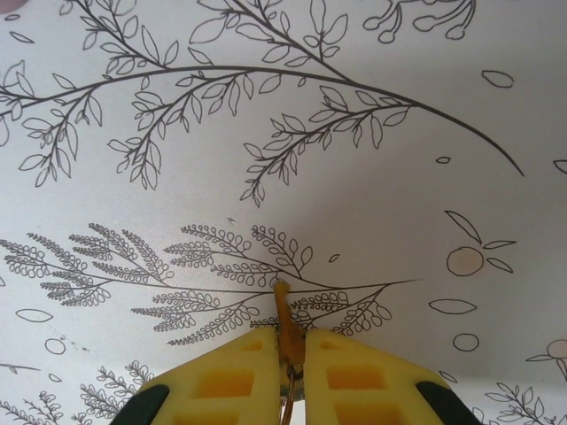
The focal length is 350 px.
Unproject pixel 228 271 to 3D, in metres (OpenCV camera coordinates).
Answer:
(-0.015, 0.015, 0.090)

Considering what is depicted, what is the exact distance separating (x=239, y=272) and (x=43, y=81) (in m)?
0.066

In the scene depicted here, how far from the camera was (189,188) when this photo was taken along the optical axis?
0.280ft

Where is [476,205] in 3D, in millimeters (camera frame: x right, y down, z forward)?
(44, -1, 79)

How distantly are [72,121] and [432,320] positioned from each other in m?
0.103

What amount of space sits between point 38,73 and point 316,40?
0.218 ft

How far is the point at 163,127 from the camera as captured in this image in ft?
0.269

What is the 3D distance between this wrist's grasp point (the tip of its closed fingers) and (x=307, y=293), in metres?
0.016

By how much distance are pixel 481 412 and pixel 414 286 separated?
42 millimetres

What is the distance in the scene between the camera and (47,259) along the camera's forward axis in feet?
0.311

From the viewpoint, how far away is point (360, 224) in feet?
0.273

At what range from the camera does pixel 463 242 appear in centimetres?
8.2

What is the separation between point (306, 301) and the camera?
0.090 m

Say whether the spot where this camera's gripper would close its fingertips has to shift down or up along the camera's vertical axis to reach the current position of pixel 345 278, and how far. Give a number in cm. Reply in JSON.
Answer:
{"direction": "up", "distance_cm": 1.9}

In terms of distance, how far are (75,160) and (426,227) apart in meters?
0.088

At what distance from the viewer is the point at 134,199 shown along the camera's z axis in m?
0.088

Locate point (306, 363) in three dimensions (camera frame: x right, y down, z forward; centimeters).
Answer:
(0.4, 3.2, 7.2)

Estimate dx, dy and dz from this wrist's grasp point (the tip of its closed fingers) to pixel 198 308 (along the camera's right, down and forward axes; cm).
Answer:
(-2.5, -0.9, 0.1)

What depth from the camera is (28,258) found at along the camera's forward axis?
0.095 meters

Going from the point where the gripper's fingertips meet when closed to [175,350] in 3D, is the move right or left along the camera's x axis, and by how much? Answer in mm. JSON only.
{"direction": "left", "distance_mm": 33}

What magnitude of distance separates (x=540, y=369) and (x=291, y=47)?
0.331ft

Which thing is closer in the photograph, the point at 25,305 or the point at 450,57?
the point at 450,57

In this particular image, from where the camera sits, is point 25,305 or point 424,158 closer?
point 424,158

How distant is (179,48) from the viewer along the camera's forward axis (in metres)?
0.077

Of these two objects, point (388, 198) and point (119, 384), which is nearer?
point (388, 198)
